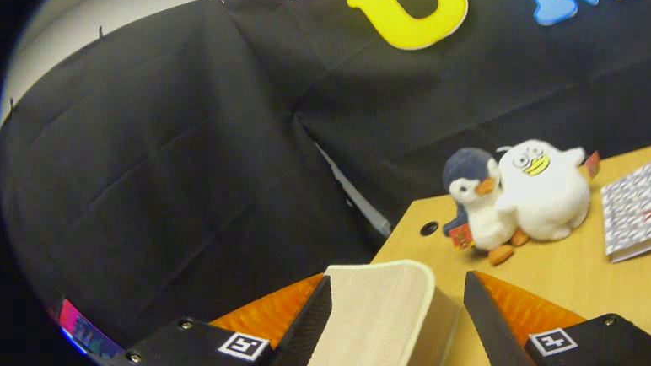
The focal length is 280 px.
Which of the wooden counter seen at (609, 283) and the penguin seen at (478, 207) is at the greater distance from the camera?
The penguin
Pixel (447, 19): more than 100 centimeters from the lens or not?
No
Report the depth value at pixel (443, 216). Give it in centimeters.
Approx. 70.9 centimeters
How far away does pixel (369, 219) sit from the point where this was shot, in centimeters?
Approx. 117.9 centimeters
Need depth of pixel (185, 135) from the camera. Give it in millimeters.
Approx. 940 millimeters
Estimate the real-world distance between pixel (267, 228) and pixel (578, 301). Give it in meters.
Approx. 0.942 meters
